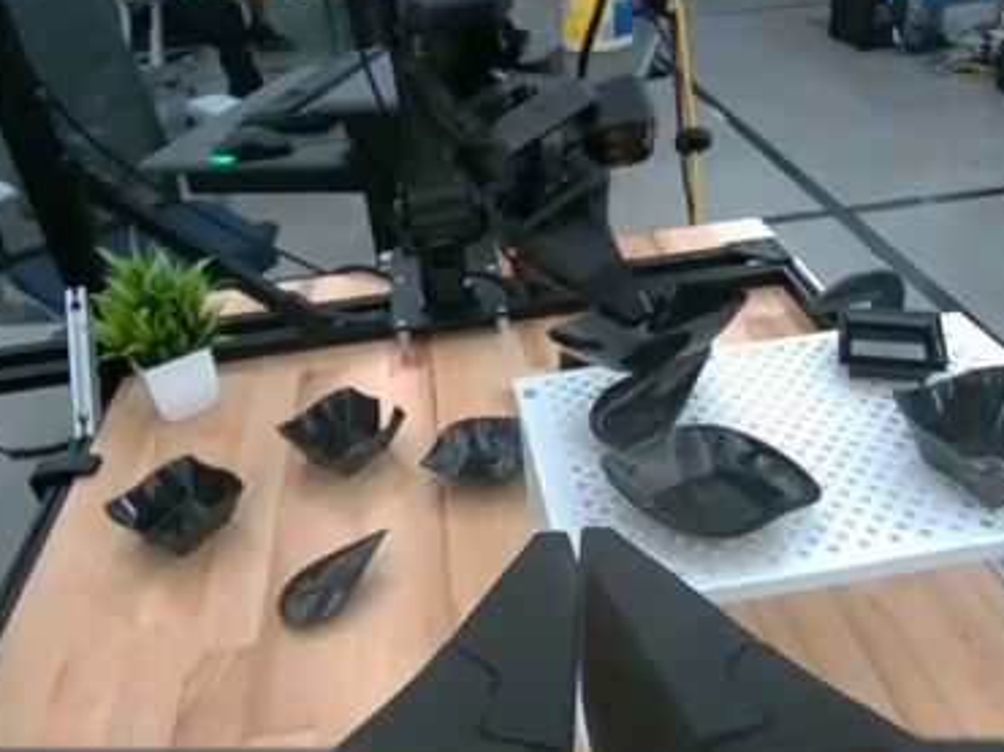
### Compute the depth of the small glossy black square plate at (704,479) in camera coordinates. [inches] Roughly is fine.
Roughly 18 inches.

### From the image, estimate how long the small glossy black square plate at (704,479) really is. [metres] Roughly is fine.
I'd guess 0.10 metres.

